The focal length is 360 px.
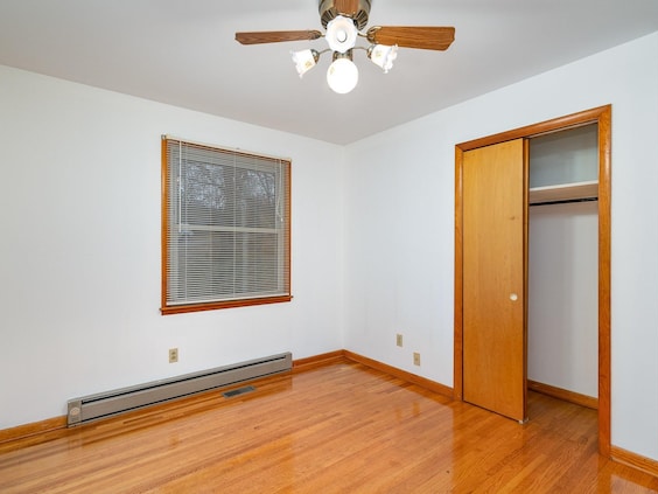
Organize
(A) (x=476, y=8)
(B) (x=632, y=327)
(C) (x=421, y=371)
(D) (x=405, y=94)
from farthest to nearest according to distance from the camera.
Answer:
(C) (x=421, y=371) → (D) (x=405, y=94) → (B) (x=632, y=327) → (A) (x=476, y=8)

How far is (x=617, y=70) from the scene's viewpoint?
2.23 metres

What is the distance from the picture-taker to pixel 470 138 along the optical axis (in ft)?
9.83

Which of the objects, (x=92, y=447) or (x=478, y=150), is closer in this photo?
(x=92, y=447)

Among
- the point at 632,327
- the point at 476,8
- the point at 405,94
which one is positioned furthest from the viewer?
the point at 405,94

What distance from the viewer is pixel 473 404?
2.98 metres

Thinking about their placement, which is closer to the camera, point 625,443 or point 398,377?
point 625,443

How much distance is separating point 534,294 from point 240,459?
110 inches

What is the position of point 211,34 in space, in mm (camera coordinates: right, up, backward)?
(-667, 1205, -2016)

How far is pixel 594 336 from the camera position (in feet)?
9.74

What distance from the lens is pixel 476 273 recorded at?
117 inches

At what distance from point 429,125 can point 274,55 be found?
1651mm

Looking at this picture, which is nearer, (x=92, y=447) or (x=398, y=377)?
(x=92, y=447)

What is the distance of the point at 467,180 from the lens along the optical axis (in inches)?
119

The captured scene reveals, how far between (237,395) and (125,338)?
1.04 meters

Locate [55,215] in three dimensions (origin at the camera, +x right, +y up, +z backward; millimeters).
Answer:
(-1945, 224, -2487)

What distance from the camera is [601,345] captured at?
7.50 feet

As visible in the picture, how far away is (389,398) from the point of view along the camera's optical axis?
3084 millimetres

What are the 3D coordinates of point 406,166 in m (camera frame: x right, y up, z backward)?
(0.75, 0.78, -3.52)

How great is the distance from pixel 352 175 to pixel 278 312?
176cm

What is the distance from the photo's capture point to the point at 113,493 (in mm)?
1839

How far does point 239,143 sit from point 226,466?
8.75ft

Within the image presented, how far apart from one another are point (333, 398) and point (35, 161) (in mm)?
2872
